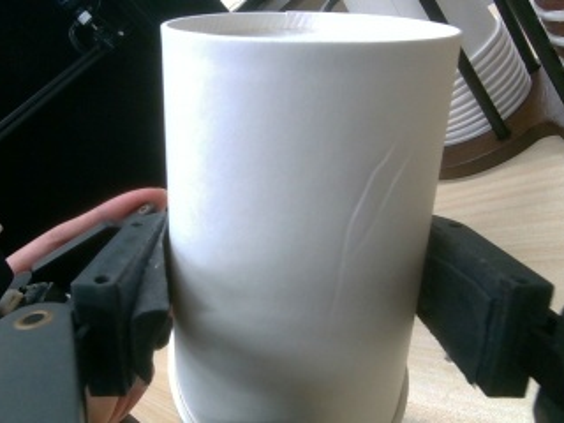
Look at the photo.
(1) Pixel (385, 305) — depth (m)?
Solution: 0.078
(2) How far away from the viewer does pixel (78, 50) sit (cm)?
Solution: 120.7
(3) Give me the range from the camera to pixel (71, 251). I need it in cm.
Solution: 14.7
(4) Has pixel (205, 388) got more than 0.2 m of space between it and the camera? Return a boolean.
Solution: False
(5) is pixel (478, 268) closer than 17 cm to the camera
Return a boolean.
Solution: True
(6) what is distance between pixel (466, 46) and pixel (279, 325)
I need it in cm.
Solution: 21.7
